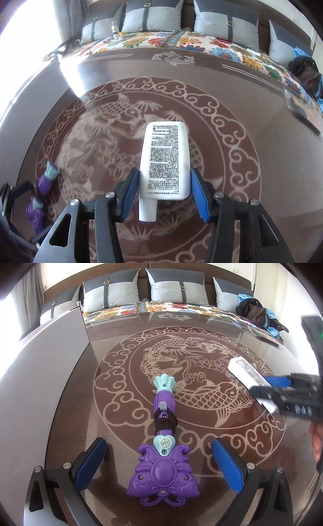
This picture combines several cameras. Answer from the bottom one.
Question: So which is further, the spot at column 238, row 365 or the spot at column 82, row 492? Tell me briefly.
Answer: That would be the spot at column 238, row 365.

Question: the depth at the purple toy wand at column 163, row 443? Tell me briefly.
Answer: The camera is 94mm from the purple toy wand at column 163, row 443.

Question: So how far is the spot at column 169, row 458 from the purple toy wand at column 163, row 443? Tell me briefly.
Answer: Looks like 13mm.

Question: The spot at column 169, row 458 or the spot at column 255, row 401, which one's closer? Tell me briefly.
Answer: Looks like the spot at column 169, row 458.

